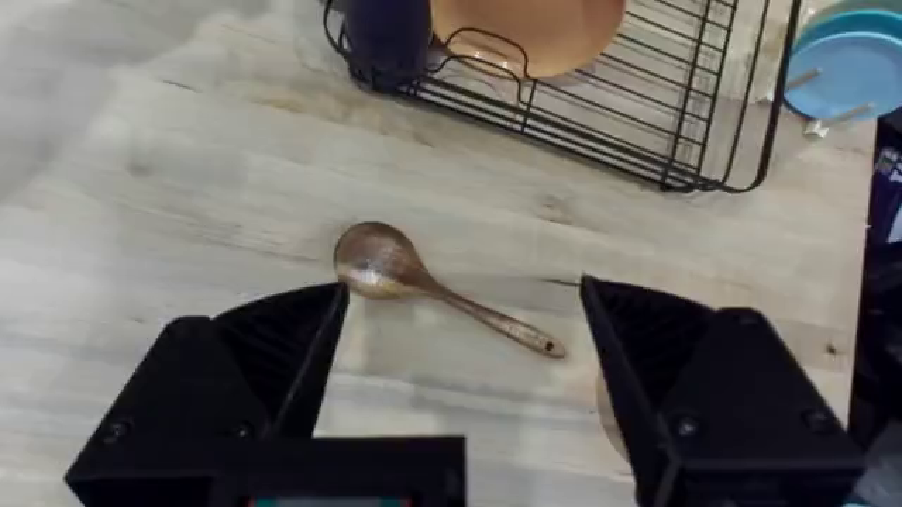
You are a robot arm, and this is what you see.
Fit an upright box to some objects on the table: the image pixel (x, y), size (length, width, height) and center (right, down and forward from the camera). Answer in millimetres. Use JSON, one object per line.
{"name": "wooden spoon", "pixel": [375, 259], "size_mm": [235, 65, 17], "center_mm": [0, 49, 485]}

